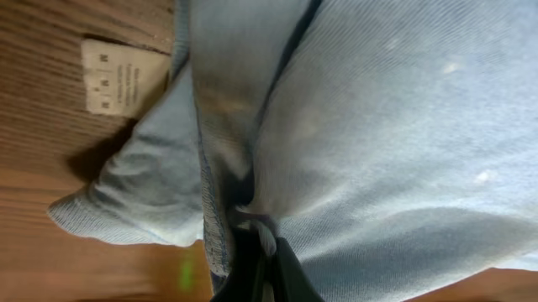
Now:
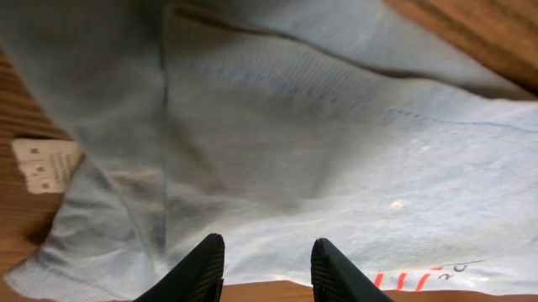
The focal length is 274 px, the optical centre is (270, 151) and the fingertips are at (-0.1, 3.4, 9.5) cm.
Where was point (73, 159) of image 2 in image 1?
[144, 76]
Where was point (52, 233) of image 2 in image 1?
[109, 171]
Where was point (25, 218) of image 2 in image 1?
[74, 144]
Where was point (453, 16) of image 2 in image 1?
out of view
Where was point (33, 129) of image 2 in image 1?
[105, 29]
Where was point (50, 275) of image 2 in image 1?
[102, 216]
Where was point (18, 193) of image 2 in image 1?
[73, 111]
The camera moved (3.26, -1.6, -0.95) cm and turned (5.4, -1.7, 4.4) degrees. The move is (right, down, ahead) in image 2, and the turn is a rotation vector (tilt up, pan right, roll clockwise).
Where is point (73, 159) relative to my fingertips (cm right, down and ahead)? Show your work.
In image 1: (144, 76)
Lens distortion: small
Corrected for the turn = (144, 76) rotated by (-5.4, 1.7, -4.4) degrees = (152, 113)
Parallax in x = 152 - 73 = 79 px
Pixels from centre = 152 - 270 = -118 px
Depth = (focal length * move right - pixels from centre * move ahead) / parallax = (274 * 3.26 - (-118) * (-0.95)) / 79 = (893.24 - 112.1) / 79 = 781.14 / 79 = 9.9 cm
Right of the camera = (x - centre x) * depth / focal length = (73 - 270) * 9.9 / 274 = -7.1 cm
Down from the camera = (y - centre y) * depth / focal length = (159 - 151) * 9.9 / 274 = 0.3 cm
From the fingertips = (right, down, depth) - fingertips = (-7.1, 0.3, 9.9) - (-0.1, 3.4, 9.5) = (-7.0, -3.1, 0.4) cm
Is that point where the fingertips would close? no
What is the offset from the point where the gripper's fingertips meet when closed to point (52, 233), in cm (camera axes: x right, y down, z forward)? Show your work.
In image 1: (109, 171)
Lens distortion: small
Corrected for the turn = (109, 171) rotated by (-5.4, 1.7, -4.4) degrees = (121, 209)
Parallax in x = 121 - 52 = 69 px
Pixels from centre = 121 - 270 = -149 px
Depth = (focal length * move right - pixels from centre * move ahead) / parallax = (274 * 3.26 - (-149) * (-0.95)) / 69 = (893.24 - 141.55) / 69 = 751.69 / 69 = 10.9 cm
Right of the camera = (x - centre x) * depth / focal length = (52 - 270) * 10.9 / 274 = -8.7 cm
Down from the camera = (y - centre y) * depth / focal length = (233 - 151) * 10.9 / 274 = 3.3 cm
From the fingertips = (right, down, depth) - fingertips = (-8.7, 3.3, 10.9) - (-0.1, 3.4, 9.5) = (-8.6, -0.1, 1.4) cm
Is that point where the fingertips would close? no
